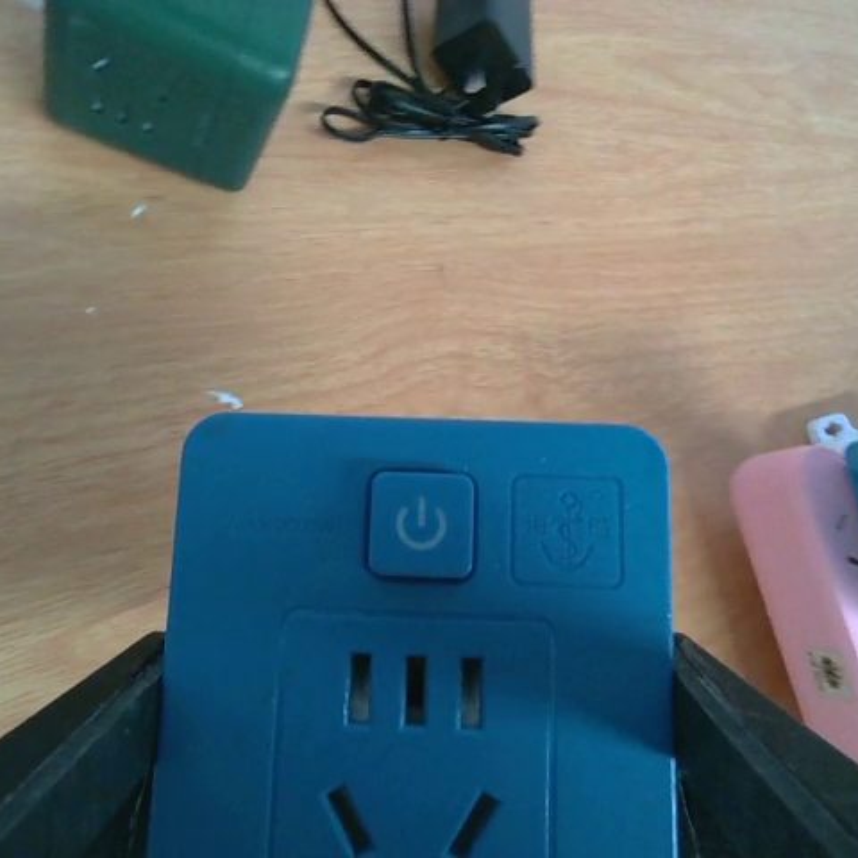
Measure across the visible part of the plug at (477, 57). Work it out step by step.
Actual size ≈ 3.5 cm
Edges: (435, 57), (531, 57)
Apparent size = 531 − 435 = 96 px
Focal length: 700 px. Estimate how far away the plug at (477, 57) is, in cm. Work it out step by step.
Distance = focal length × actual size / apparent size = 700 × 3.5 / 96 = 25.5 cm
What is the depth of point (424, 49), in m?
0.27
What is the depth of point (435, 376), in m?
0.23
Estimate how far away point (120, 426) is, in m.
0.18
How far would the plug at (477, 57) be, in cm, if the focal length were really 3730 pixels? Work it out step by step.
Distance = focal length × actual size / apparent size = 3730 × 3.5 / 96 = 136.0 cm
